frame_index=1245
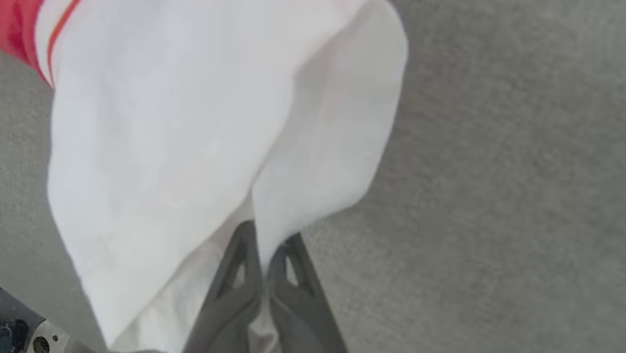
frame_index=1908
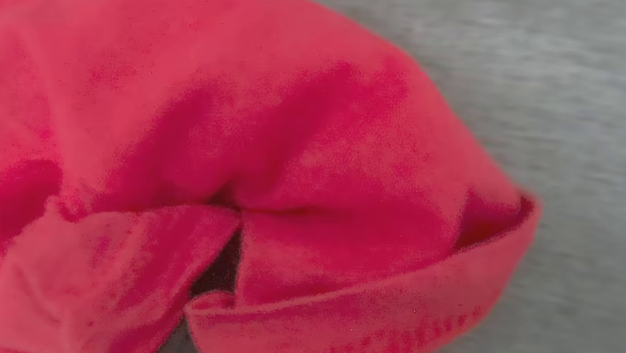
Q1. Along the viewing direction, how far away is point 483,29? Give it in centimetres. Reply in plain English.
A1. The camera is 8.1cm from point 483,29.

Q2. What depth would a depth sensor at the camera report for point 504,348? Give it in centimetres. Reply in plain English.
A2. I'd estimate 9.3cm.

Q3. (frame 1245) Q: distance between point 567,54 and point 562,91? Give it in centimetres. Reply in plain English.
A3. Straight line: 1.1cm.

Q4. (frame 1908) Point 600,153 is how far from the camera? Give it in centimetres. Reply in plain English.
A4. Approximately 8.2cm.

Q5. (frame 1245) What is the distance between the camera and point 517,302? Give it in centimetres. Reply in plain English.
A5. I'd say 15.0cm.

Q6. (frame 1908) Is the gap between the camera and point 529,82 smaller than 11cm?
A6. yes

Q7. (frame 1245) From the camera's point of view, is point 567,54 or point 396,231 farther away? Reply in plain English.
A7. It would be point 396,231.

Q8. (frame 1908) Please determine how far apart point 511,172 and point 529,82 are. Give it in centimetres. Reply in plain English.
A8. They're about 1.7cm apart.

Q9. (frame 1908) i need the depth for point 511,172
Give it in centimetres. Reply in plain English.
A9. Its depth is about 8.5cm.

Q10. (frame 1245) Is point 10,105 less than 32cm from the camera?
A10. yes

